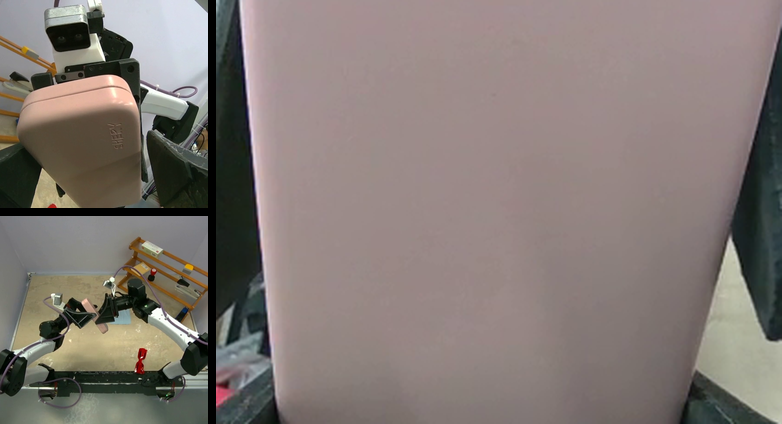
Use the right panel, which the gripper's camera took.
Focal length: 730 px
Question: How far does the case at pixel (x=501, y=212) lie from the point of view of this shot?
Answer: 10.0 cm.

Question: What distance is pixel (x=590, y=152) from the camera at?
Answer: 9.7 cm.

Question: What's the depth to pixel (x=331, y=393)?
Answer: 10.9 cm.

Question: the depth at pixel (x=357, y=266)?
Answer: 10.1 cm.

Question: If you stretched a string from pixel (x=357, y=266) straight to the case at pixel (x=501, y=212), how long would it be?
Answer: 2.2 cm.

